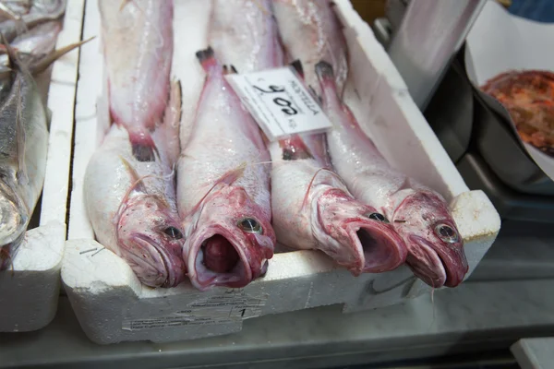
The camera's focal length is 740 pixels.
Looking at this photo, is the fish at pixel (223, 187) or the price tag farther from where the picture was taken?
the price tag
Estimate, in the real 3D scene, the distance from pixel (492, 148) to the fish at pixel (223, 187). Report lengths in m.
about 0.299m
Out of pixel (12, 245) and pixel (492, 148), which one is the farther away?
pixel (492, 148)
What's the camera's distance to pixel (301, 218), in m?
about 0.626m
